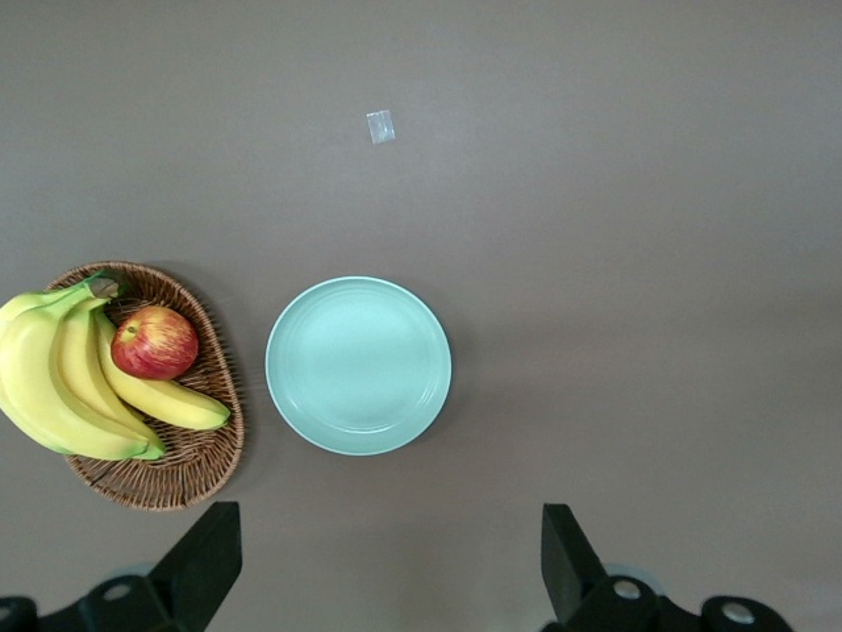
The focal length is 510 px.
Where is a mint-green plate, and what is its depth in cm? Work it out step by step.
Position in the image: (358, 352)
Opposite edges: (266, 366), (450, 366)
Size in the image = 450 - 266 = 184 px
Physical size ≈ 19.7 cm
Depth = focal length · physical size / size in the image = 510 · 19.7 / 184 = 54.6 cm
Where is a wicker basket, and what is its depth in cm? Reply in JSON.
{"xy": [200, 460], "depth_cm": 57.4}
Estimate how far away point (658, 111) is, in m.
0.52
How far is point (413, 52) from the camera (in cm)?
50.6
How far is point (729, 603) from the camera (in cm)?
9.8
